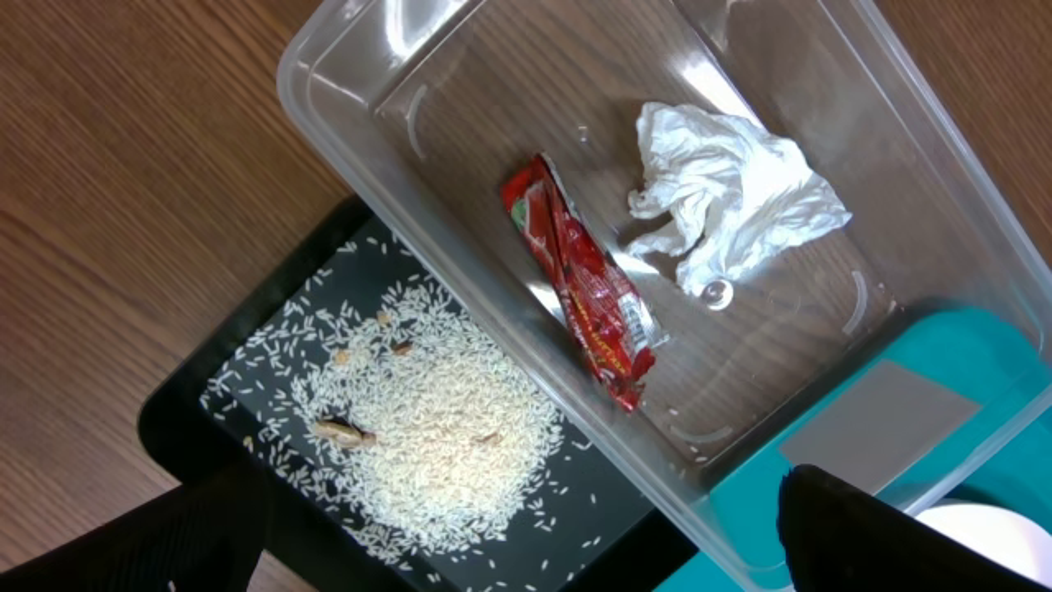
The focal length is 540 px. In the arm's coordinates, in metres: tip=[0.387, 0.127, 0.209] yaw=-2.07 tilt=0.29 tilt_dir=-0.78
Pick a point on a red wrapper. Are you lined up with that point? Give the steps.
Red wrapper: pixel (612, 323)
Going straight down, the gripper lands at: (502, 325)
Gap right in the image ≈ 0.062 m
Gap up in the image ≈ -0.015 m
Image right, in the arm's axes = (cos(yaw), sin(yaw)) = (cos(-2.07), sin(-2.07)) = (-0.479, -0.878)
Image up, in the arm's axes = (-sin(yaw), cos(yaw)) = (0.878, -0.479)
Move = gap right × image right + gap up × image up = 0.062 × (-0.479, -0.878) + (-0.015) × (0.878, -0.479) = (-0.043, -0.047) m
Goal = tip + move = (0.387, 0.127) + (-0.043, -0.047) = (0.344, 0.080) m
Length of the move = √((-0.043)² + (-0.047)²) = 0.064 m
Lined up (within 0.02 m)? 0.064 ≥ 0.02, so no
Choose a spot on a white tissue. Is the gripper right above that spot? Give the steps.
White tissue: pixel (740, 189)
Going straight down, the gripper lands at: (502, 325)
Gap right in the image ≈ 0.111 m
Gap up in the image ≈ 0.055 m
Image right, in the arm's axes = (cos(yaw), sin(yaw)) = (cos(-2.07), sin(-2.07)) = (-0.479, -0.878)
Image up, in the arm's axes = (-sin(yaw), cos(yaw)) = (0.878, -0.479)
Move = gap right × image right + gap up × image up = 0.111 × (-0.479, -0.878) + 0.055 × (0.878, -0.479) = (-0.005, -0.124) m
Goal = tip + move = (0.387, 0.127) + (-0.005, -0.124) = (0.382, 0.003) m
Length of the move = √((-0.005)² + (-0.124)²) = 0.124 m
Lined up (within 0.02 m)? 0.124 ≥ 0.02, so no
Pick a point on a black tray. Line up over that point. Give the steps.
Black tray: pixel (194, 430)
Going straight down, the gripper lands at: (502, 325)
Gap right in the image ≈ -0.173 m
Gap up in the image ≈ -0.080 m
Image right, in the arm's axes = (cos(yaw), sin(yaw)) = (cos(-2.07), sin(-2.07)) = (-0.479, -0.878)
Image up, in the arm's axes = (-sin(yaw), cos(yaw)) = (0.878, -0.479)
Move = gap right × image right + gap up × image up = -0.173 × (-0.479, -0.878) + (-0.080) × (0.878, -0.479) = (0.013, 0.190) m
Goal = tip + move = (0.387, 0.127) + (0.013, 0.190) = (0.400, 0.317) m
Length of the move = √(0.013² + 0.190²) = 0.190 m
Lined up before moving (within 0.02 m)? 0.190 ≥ 0.02, so no
